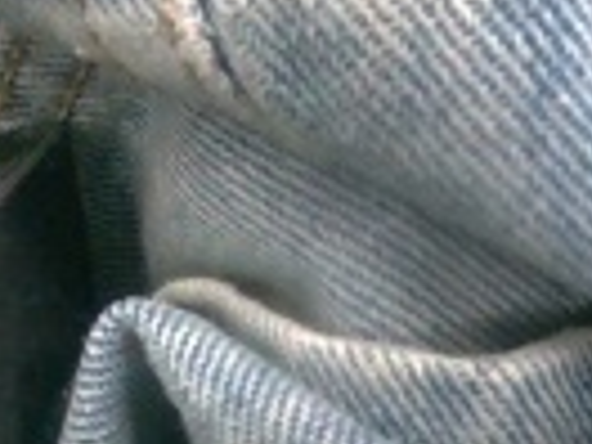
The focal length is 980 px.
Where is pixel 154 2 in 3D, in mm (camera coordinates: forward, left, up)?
(69, 9, 15)

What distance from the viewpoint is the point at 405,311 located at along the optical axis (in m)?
0.071

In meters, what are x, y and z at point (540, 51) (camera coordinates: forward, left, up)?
(0.061, -0.016, 0.011)

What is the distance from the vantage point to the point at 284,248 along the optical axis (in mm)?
73

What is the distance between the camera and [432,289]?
0.070 metres

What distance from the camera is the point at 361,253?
7.1 cm

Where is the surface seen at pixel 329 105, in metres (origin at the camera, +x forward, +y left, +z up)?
(0.066, -0.002, 0.008)

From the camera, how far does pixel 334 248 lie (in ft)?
0.234

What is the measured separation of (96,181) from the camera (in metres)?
0.090

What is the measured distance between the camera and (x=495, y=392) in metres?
0.067

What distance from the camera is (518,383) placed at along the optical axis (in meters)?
0.067

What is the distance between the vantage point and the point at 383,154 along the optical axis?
0.221 ft
